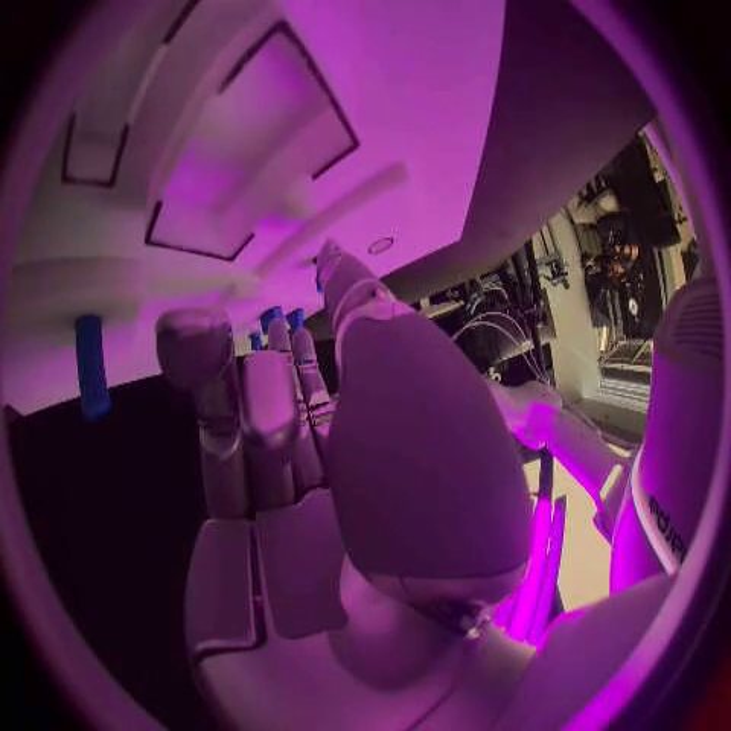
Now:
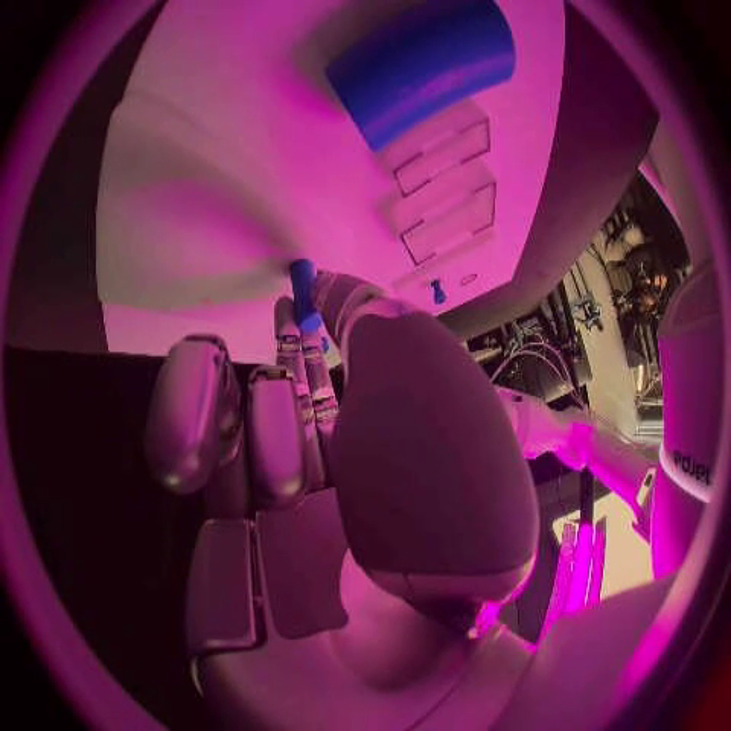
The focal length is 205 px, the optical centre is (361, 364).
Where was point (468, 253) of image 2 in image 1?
[359, 210]
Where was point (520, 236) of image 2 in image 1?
[462, 178]
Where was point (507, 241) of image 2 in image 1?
[439, 185]
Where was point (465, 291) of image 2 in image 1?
[387, 258]
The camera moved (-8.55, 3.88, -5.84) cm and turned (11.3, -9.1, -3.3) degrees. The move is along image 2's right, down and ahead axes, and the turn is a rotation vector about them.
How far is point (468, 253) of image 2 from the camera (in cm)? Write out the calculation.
In image 1: (359, 210)
Lens distortion: too large to triangulate
Estimated depth ≈ 17.6 cm
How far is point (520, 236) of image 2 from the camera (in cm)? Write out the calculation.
In image 1: (462, 178)
Lens distortion: too large to triangulate
Estimated depth ≈ 17.3 cm
